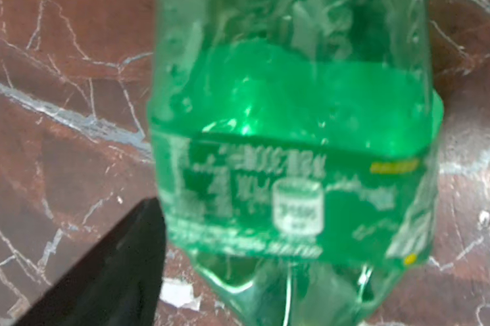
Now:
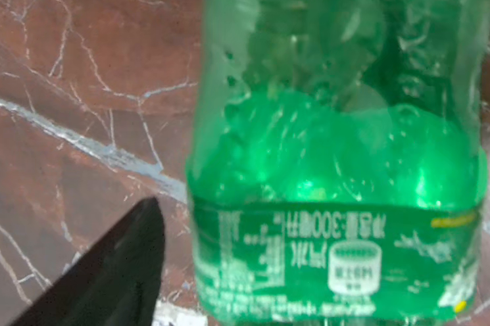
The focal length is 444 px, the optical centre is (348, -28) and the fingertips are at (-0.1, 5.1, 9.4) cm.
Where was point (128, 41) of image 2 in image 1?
[107, 7]
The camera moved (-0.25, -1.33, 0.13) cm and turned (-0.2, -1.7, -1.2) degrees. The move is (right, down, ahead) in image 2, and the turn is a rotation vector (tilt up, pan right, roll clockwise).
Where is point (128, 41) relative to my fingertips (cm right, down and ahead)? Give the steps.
Same point in image 1: (107, 7)
Lens distortion: small
Corrected for the turn = (107, 7) rotated by (0.2, 1.7, 1.2) degrees = (123, 0)
Parallax in y = 0 - 41 = -41 px
Pixels from centre = 0 - (-28) = 28 px
Depth = (focal length * move down - pixels from centre * move ahead) / parallax = (444 * (-1.33) - 28 * 0.13) / (-41) = (-590.52 - 3.64) / (-41) = -594.16 / (-41) = 14.5 cm
Right of the camera ≈ -7.2 cm
Down from the camera ≈ 2.1 cm
From the fingertips = (right, down, depth) - fingertips = (-7.2, 2.1, 14.5) - (-0.1, 5.1, 9.4) = (-7.1, -3.0, 5.1) cm
Between the fingers? no
